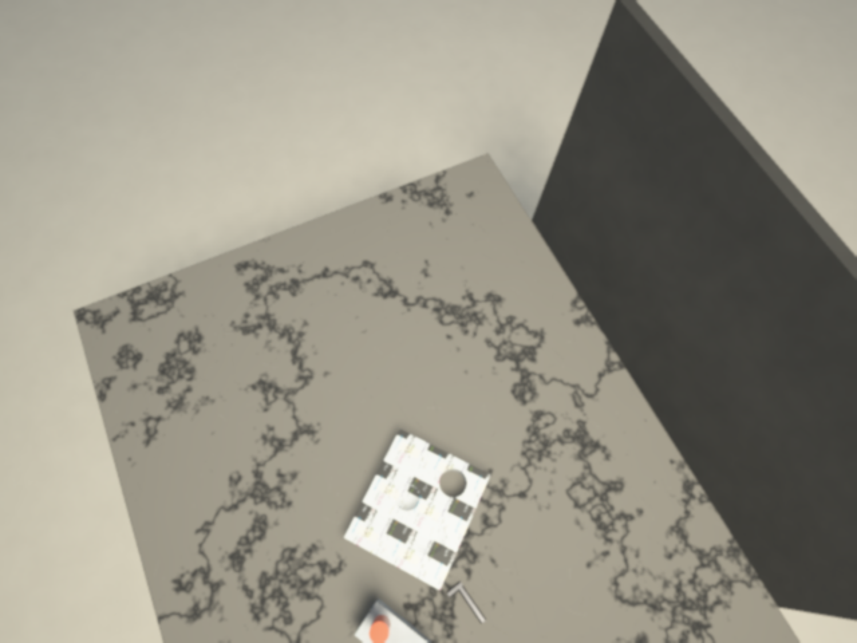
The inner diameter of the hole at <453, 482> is 1.4 inches.
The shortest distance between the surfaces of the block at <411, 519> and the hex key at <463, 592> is 0.3 inches.
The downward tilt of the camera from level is 68 degrees.
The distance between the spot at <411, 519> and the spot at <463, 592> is 4.1 inches.
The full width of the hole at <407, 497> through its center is 1.2 inches.
